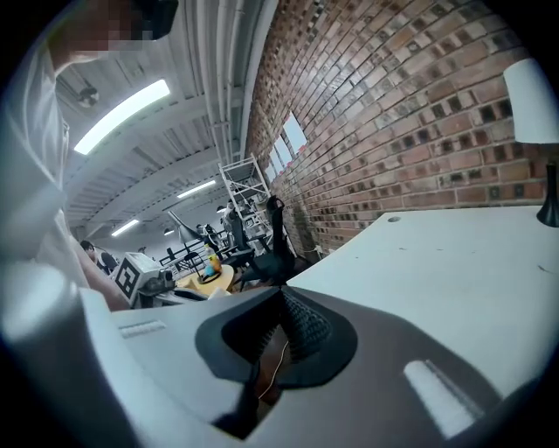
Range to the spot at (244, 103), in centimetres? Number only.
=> 162.8
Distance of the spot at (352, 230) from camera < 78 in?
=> yep
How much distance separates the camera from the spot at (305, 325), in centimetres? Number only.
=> 7.2
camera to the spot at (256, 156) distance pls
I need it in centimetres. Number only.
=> 216.4
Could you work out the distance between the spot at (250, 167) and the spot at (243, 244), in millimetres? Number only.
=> 1500
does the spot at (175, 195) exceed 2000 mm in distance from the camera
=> yep
